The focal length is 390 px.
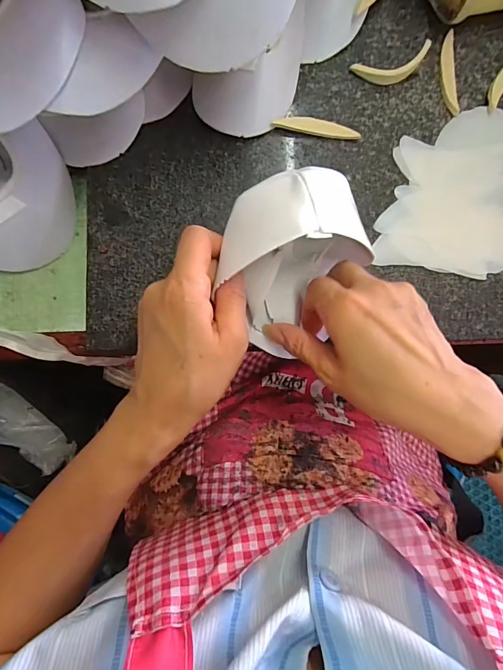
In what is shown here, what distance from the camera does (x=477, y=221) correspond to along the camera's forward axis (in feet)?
1.08

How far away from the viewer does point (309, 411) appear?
0.38m

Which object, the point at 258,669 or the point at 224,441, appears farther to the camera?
the point at 224,441

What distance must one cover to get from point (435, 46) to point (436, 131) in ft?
0.26

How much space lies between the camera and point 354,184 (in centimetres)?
33.0

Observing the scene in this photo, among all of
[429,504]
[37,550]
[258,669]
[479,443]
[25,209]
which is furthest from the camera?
[429,504]

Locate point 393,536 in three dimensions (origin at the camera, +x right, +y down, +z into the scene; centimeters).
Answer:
(8.0, 11.4, 21.9)

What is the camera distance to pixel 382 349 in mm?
212

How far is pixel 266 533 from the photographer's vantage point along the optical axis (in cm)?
21.9

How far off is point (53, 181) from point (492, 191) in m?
0.37

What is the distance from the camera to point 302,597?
19.3cm

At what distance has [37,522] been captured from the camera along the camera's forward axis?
0.797 feet

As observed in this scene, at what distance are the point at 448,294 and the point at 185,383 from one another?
0.24m

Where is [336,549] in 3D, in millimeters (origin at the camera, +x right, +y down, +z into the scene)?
(49, 124, 224)

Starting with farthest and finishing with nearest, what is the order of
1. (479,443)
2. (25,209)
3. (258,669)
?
(25,209), (479,443), (258,669)

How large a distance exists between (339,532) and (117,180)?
304mm

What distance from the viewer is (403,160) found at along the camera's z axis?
13.12 inches

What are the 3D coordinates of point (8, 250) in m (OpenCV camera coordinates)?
(-0.193, -0.067, 0.308)

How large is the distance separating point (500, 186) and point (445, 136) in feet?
0.21

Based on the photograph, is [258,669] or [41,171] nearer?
[258,669]

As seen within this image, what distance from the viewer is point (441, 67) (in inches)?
13.39

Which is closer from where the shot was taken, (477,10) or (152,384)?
(152,384)

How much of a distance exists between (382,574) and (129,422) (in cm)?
16.7
